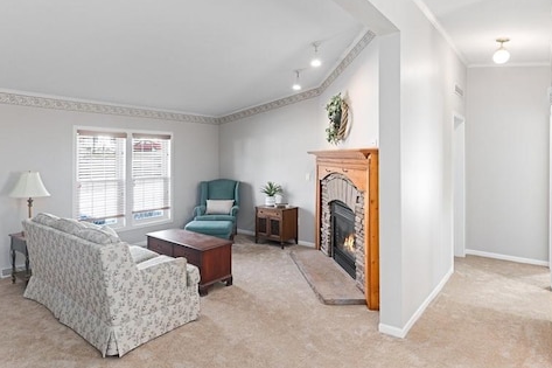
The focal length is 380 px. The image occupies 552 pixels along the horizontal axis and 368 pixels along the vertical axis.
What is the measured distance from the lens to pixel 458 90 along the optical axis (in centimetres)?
481

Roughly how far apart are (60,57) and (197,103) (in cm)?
257

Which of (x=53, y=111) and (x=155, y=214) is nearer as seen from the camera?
(x=53, y=111)

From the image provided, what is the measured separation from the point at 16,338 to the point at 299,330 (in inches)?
88.2

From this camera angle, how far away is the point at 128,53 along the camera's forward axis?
3746 millimetres

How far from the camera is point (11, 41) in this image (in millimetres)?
3161

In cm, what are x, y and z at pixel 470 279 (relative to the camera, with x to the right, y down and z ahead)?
(221, 108, 459)

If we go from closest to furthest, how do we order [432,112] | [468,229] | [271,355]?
[271,355]
[432,112]
[468,229]

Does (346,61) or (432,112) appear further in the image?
(346,61)

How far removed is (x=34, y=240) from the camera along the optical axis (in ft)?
11.4

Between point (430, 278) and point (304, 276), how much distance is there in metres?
1.39

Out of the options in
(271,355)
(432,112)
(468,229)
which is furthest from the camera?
(468,229)

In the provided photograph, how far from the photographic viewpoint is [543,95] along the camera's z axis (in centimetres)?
505

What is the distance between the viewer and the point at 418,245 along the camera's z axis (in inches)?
136

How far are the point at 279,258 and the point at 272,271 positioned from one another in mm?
620

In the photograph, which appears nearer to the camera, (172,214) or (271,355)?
(271,355)

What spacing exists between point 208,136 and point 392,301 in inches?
192

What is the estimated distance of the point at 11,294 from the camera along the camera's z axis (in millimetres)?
3817

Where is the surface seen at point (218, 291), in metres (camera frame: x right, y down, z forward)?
(-0.61, 1.13, 4.07)

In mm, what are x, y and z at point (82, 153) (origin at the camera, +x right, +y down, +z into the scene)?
(-2739, -430, 5177)

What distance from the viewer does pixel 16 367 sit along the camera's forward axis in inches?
101

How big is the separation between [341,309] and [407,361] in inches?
36.6

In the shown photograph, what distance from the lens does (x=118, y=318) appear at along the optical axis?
9.04ft
